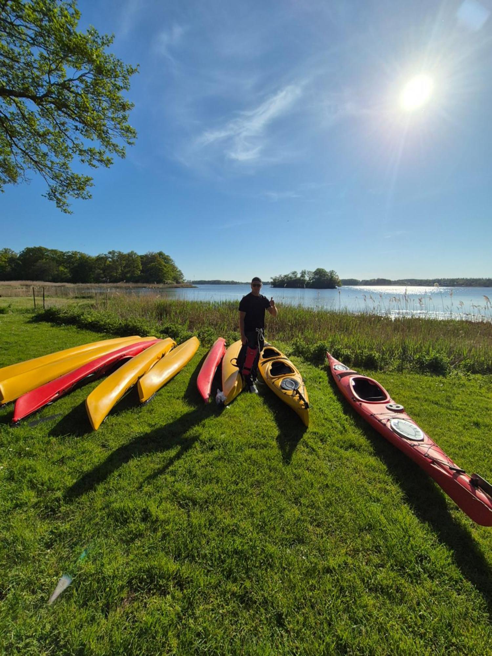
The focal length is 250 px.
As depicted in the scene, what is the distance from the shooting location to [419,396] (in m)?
4.84

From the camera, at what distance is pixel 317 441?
3.38m

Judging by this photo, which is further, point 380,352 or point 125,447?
point 380,352

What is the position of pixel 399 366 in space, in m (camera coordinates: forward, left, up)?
(6.46, -4.00, -1.01)

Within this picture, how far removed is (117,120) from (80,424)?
8.99 metres

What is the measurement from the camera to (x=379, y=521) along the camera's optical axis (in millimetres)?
2258

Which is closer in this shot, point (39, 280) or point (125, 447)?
point (125, 447)

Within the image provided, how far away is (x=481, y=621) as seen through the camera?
1.65 m

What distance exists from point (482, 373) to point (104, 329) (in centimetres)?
1172

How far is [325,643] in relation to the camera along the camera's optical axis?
1.48m

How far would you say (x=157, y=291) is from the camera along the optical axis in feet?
72.2

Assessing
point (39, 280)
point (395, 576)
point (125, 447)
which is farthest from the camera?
point (39, 280)

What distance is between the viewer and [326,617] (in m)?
1.60

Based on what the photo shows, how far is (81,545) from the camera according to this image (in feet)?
6.32

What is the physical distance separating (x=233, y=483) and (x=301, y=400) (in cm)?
158

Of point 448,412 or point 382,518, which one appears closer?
point 382,518

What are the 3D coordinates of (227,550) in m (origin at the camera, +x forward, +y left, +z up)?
(1.95, 0.15, -1.75)

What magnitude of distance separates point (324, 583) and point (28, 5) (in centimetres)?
1098

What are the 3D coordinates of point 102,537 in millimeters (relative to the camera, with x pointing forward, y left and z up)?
(2004, 1164, -1692)

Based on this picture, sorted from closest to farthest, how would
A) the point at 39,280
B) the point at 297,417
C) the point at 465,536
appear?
the point at 465,536 → the point at 297,417 → the point at 39,280

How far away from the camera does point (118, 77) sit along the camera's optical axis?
704cm

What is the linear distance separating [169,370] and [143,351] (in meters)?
1.20

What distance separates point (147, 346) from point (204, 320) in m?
4.24
